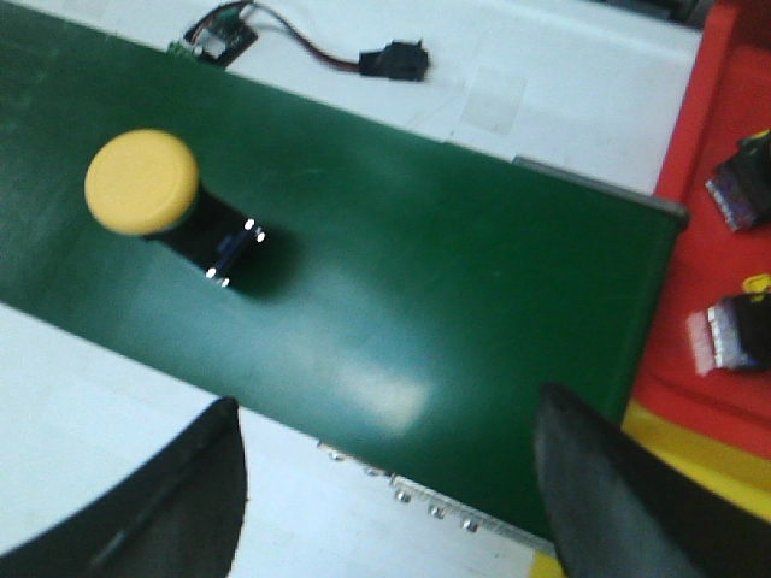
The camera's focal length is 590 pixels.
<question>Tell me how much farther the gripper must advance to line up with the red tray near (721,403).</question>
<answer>6.1 in forward.</answer>
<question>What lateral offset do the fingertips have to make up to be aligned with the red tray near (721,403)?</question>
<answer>Something like 6.4 in to the right.</answer>
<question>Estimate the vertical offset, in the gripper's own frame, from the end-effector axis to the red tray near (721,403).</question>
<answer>Go 3.6 in down.</answer>
